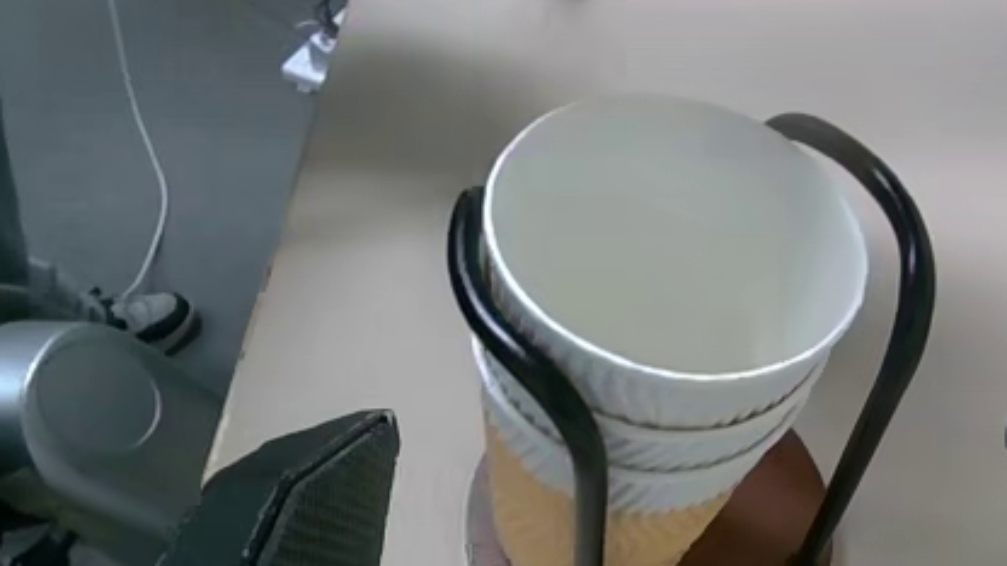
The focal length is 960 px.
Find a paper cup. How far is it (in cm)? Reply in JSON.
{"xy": [678, 252], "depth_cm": 19.8}
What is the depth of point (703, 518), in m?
0.21
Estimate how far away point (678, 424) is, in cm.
15.9
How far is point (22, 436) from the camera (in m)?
0.38
